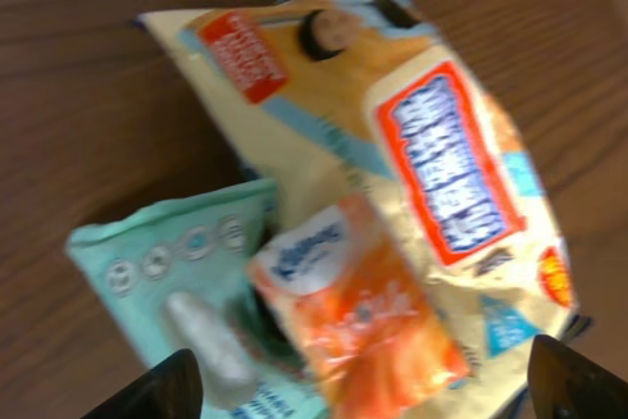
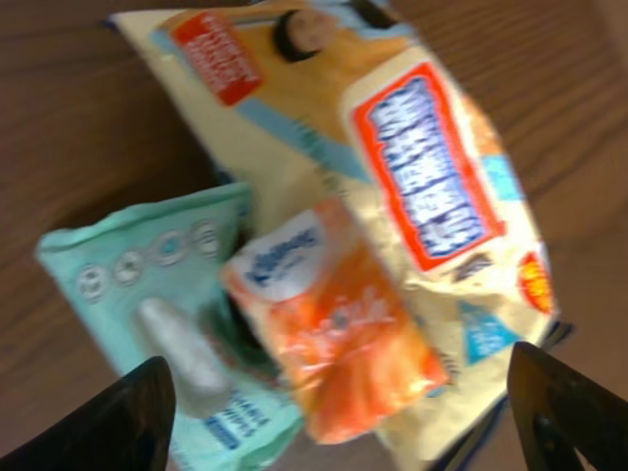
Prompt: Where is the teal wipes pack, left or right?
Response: left

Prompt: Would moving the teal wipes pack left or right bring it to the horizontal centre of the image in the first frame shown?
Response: right

